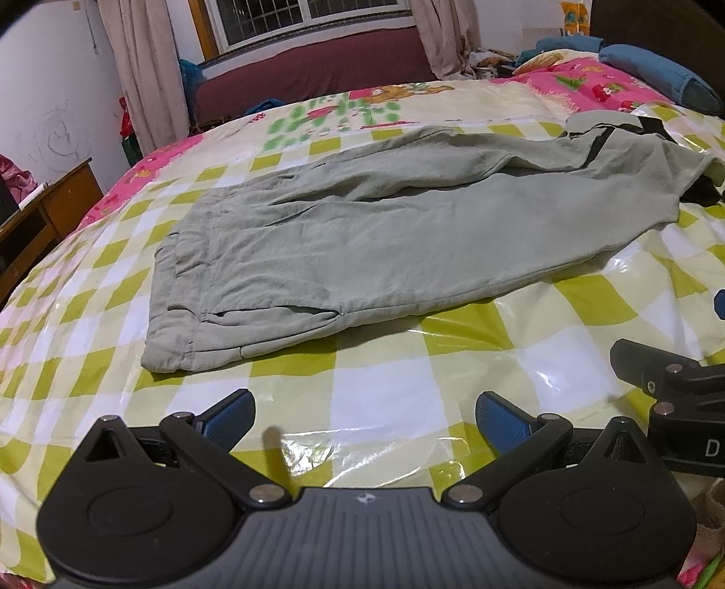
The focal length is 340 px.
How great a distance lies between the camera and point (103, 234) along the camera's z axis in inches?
17.84

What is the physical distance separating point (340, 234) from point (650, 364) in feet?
0.80

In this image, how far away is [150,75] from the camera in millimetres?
1489

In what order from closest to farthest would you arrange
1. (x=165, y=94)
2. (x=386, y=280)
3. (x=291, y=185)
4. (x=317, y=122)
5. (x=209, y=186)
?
(x=386, y=280), (x=291, y=185), (x=209, y=186), (x=317, y=122), (x=165, y=94)

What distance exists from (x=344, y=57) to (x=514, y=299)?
2109 mm

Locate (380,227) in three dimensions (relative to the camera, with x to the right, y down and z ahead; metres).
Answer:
(0.014, -0.072, 0.280)

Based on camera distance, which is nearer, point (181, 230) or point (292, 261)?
point (292, 261)

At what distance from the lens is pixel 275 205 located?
0.35 metres

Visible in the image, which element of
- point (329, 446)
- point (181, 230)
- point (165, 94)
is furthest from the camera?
point (165, 94)

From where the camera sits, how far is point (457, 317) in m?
0.20

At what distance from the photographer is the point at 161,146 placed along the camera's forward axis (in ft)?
5.94

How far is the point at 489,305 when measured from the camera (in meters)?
0.20

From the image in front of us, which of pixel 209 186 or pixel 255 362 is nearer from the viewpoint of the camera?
pixel 255 362

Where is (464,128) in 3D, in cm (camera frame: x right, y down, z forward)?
(18.4, -33.8, 53.6)

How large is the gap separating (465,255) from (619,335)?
12.3cm

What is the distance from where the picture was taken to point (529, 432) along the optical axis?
0.09 meters

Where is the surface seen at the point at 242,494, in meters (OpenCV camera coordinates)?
(-0.025, 0.037, 0.058)

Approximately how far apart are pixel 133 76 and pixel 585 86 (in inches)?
99.38

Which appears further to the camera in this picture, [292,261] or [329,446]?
[292,261]

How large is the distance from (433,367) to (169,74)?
2495 millimetres

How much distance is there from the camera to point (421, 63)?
1.61m

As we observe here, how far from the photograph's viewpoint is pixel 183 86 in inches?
64.87

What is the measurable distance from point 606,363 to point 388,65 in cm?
212.7
